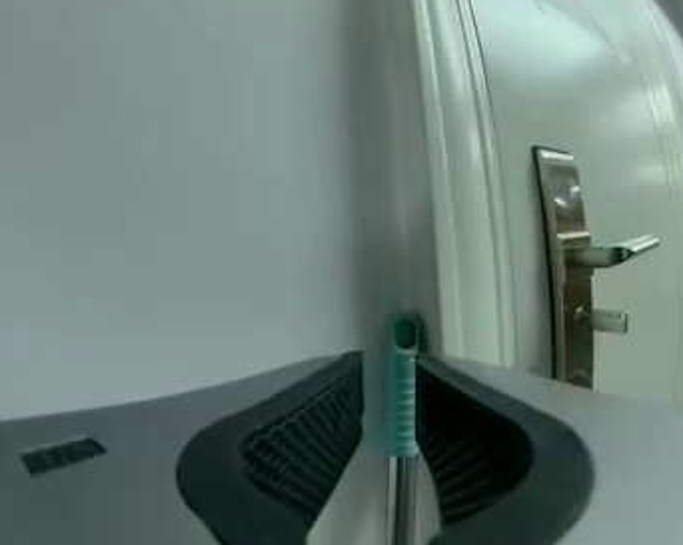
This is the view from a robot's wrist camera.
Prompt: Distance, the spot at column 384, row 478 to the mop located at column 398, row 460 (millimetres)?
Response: 22 mm

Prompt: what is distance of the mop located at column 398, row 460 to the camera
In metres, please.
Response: 0.225 m

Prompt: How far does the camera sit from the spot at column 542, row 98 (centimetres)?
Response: 27.9 cm

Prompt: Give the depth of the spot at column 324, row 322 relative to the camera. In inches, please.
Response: 8.2 in

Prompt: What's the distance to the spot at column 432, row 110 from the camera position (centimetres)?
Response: 19.5 cm

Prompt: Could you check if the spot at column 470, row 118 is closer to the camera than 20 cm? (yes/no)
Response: No

